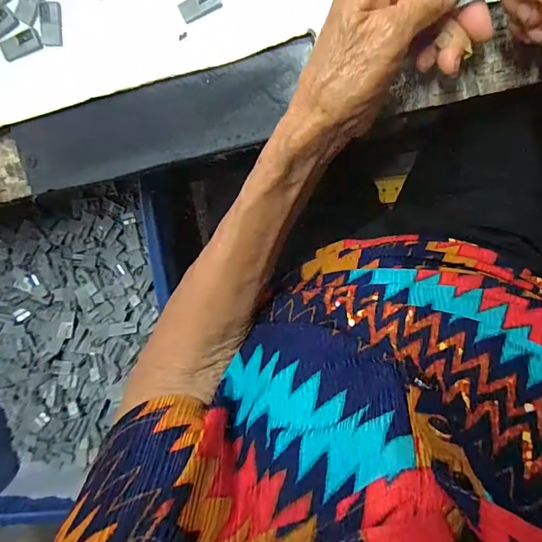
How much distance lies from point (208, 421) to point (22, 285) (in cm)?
40.0

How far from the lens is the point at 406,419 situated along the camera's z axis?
200 millimetres

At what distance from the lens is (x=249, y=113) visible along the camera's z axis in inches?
10.44

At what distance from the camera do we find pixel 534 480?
191 millimetres

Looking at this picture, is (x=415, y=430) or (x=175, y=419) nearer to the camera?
(x=415, y=430)

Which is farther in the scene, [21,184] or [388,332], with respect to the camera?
[21,184]

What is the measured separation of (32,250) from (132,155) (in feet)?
1.031

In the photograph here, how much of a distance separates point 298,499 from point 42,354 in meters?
0.453

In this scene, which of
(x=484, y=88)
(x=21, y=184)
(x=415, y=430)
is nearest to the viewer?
(x=415, y=430)

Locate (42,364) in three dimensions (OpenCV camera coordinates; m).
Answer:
(-0.257, 0.100, 0.572)

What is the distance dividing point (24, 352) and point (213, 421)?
0.414 m

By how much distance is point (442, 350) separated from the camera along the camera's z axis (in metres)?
0.243

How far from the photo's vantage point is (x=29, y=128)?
0.998ft

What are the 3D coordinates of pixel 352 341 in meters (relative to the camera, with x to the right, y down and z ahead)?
(0.053, 0.041, 0.265)

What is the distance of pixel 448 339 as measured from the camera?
244mm

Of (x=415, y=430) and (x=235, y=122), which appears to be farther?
(x=235, y=122)

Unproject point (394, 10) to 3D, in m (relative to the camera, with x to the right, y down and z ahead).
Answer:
(0.056, -0.118, 0.166)

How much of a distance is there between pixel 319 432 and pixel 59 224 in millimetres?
424

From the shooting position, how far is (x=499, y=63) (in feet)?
0.750

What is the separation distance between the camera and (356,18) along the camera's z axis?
0.558 ft

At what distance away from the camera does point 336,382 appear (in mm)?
241

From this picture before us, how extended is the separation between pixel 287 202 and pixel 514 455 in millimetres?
170

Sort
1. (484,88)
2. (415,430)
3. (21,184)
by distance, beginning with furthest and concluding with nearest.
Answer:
(21,184)
(484,88)
(415,430)
